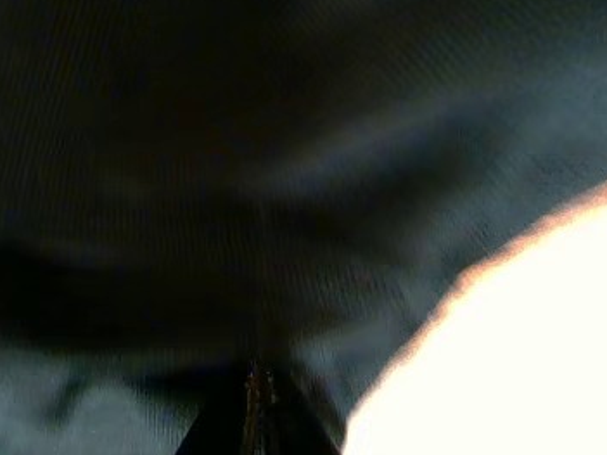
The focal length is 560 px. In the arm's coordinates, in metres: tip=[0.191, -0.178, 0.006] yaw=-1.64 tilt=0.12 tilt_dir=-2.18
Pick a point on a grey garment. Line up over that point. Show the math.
Grey garment: at (140, 127)
Spot straight below the gripper: (252, 337)
Offset right in the image ~ -0.017 m
Offset up in the image ~ 0.042 m
Image right, in the arm's axes = (cos(yaw), sin(yaw)) = (cos(-1.64), sin(-1.64)) = (-0.069, -0.998)
Image up, in the arm's axes = (-sin(yaw), cos(yaw)) = (0.998, -0.069)
Move = offset right * image right + offset up * image up = -0.017 * (-0.069, -0.998) + 0.042 * (0.998, -0.069) = (0.043, 0.014) m
New position = tip + move = (0.191, -0.178) + (0.043, 0.014) = (0.234, -0.164) m
Distance to move = sqrt(0.043**2 + 0.014**2) = 0.045 m
Lined up to begin with (within 0.02 m)? 0.045 >= 0.02, so no
